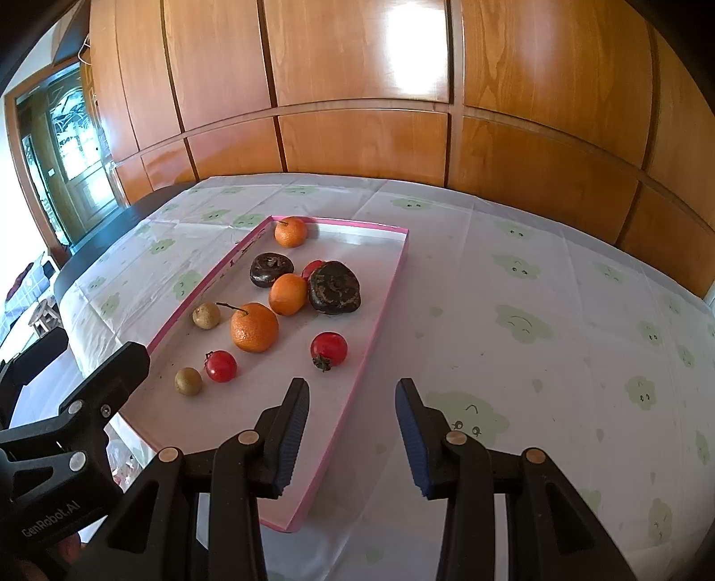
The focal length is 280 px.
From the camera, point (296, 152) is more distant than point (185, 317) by 299 mm.
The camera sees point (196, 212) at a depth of 481 mm.
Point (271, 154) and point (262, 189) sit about 148 mm from each other.
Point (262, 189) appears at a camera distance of 499 mm.
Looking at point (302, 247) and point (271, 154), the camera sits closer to point (302, 247).
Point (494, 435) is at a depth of 168 mm.
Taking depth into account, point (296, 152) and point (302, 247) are 358 mm apart.
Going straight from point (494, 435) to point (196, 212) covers 609 mm.
